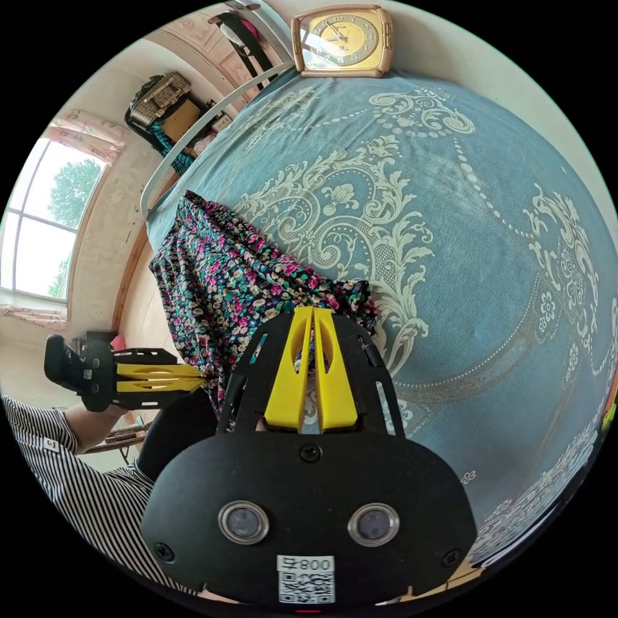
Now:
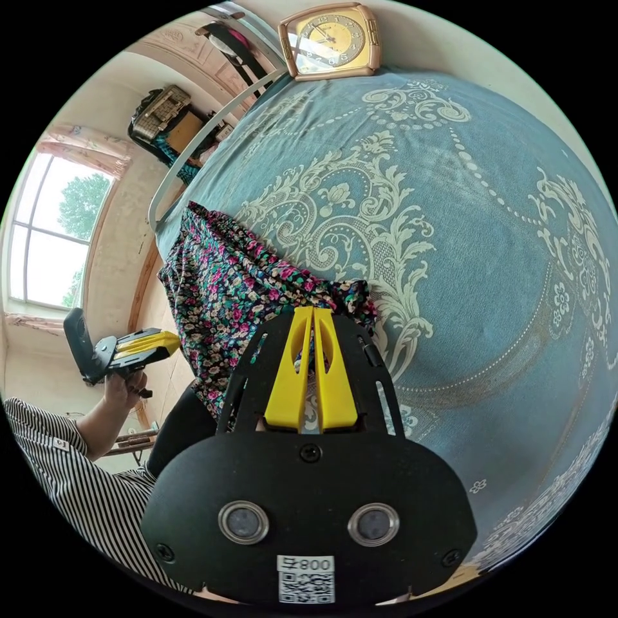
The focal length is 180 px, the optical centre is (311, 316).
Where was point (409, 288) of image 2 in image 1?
[408, 290]
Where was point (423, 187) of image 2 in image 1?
[425, 195]
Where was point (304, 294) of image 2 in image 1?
[305, 292]
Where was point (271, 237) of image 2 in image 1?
[272, 232]
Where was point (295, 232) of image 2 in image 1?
[297, 229]
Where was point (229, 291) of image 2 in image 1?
[229, 284]
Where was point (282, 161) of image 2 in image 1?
[285, 156]
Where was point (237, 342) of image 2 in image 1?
[237, 338]
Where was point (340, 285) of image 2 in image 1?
[343, 284]
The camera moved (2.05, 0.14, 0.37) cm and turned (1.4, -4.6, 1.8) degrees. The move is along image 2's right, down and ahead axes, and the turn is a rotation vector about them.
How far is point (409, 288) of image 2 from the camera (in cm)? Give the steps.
In image 1: (408, 290)
Lens distortion: too large to triangulate
Estimated depth: about 18.8 cm
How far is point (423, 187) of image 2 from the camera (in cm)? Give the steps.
In image 1: (425, 195)
Lens distortion: too large to triangulate
Estimated depth: about 18.2 cm
